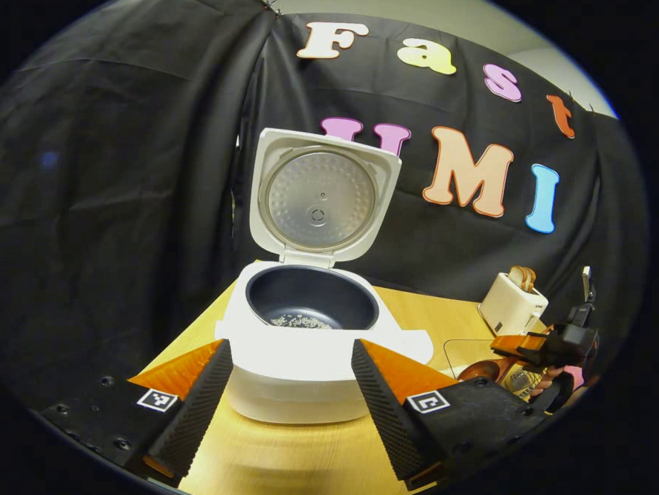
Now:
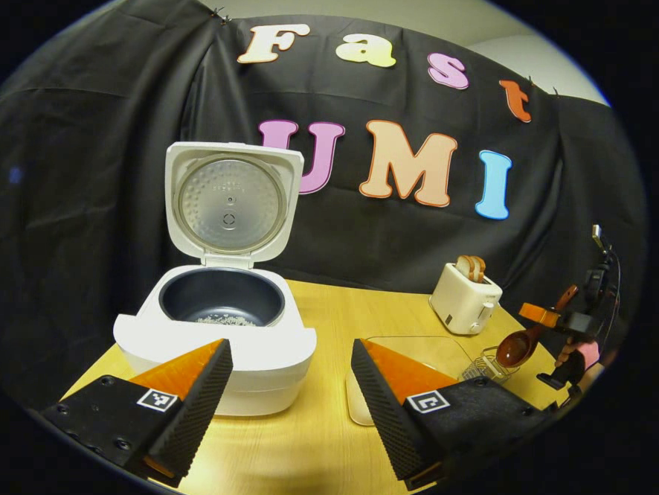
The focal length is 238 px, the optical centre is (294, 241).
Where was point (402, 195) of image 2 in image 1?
[462, 203]
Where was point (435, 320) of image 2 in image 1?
[485, 327]
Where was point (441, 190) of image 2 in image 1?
[497, 201]
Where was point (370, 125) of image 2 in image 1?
[435, 131]
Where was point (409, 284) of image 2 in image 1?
[459, 292]
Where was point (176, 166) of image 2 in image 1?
[268, 154]
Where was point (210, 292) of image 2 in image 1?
[290, 291]
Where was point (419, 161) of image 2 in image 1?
[479, 171]
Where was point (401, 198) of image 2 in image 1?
[460, 206]
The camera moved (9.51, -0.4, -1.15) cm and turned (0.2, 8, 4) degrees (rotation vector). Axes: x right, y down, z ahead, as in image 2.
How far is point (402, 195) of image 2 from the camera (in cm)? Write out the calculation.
Match in image 1: (462, 203)
Lens distortion: too large to triangulate
Depth ≈ 75.5 cm
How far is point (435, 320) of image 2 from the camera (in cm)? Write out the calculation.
Match in image 1: (485, 327)
Lens distortion: too large to triangulate
Depth ≈ 59.4 cm
